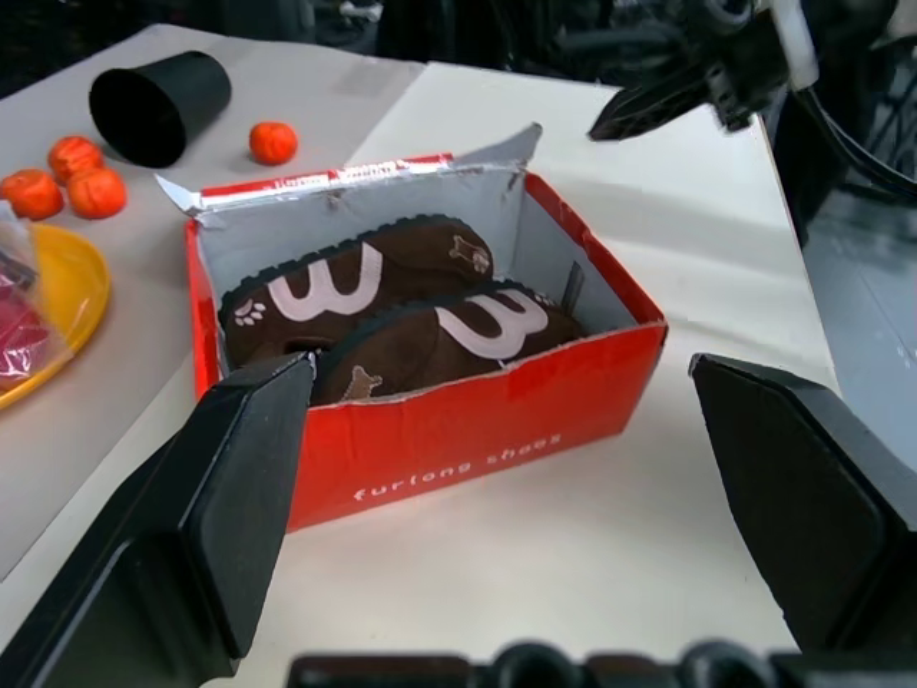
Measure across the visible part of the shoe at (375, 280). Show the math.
Actual span ≈ 14.5 cm
Endpoints: (226, 336), (482, 241)
Span in pixels = sqrt((482 - 226)^2 + (336 - 241)^2) = 273 px
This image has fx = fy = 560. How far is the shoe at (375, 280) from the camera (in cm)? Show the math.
Distance from the camera = focal length * actual span / span in pixels = 560 * 14.5 / 273 = 29.7 cm
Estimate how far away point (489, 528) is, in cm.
26.7
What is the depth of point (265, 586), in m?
0.076
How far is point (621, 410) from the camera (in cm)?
28.4
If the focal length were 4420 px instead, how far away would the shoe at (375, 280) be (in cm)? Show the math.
Distance from the camera = focal length * actual span / span in pixels = 4420 * 14.5 / 273 = 234.8 cm
